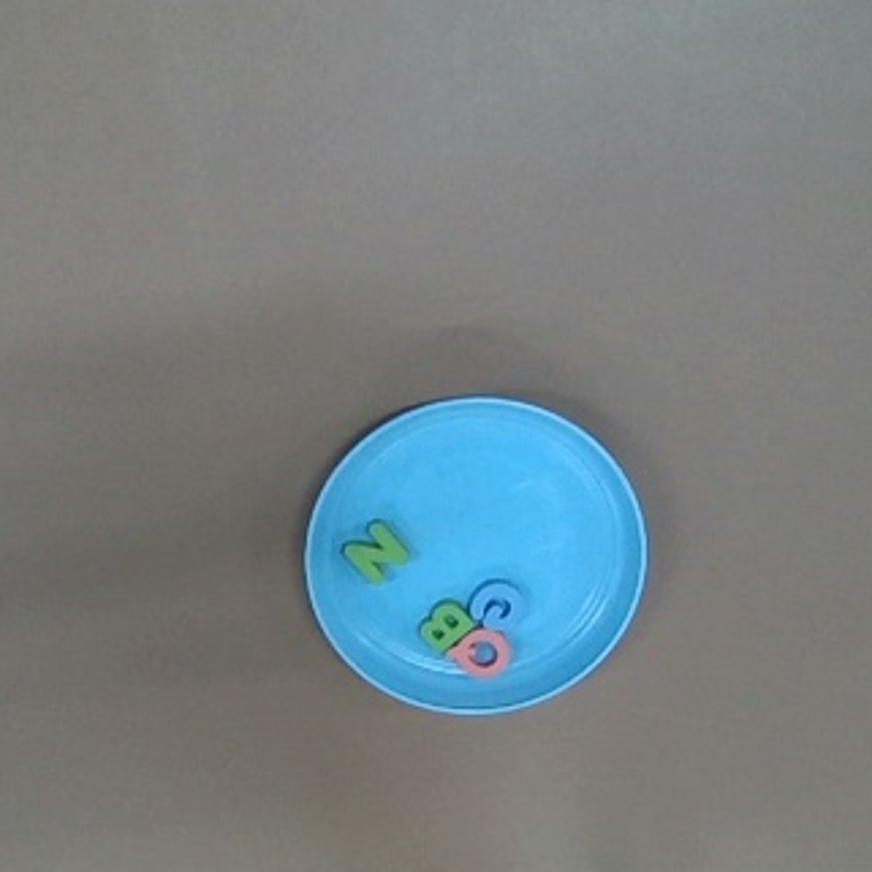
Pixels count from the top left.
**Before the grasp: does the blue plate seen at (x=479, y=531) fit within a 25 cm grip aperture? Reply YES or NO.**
YES

